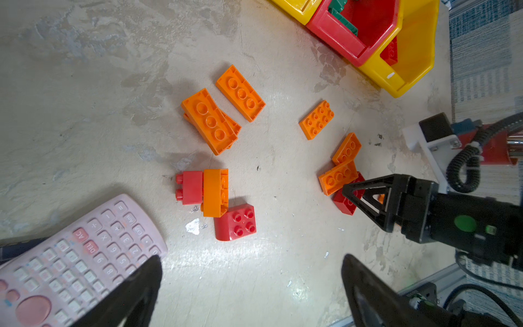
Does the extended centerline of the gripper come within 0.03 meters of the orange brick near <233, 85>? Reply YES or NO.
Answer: NO
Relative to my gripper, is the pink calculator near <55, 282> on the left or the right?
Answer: left
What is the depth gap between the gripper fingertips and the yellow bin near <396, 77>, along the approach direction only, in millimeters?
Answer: 298
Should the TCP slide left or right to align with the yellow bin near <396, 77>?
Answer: right
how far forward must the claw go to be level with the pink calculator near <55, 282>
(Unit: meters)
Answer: 0.029
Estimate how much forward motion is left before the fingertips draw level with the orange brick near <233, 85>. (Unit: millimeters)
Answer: 188
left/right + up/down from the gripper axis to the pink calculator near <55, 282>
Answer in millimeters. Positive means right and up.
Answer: [-155, -61]
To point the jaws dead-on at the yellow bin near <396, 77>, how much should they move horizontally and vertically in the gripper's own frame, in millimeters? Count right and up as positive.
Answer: [273, 60]
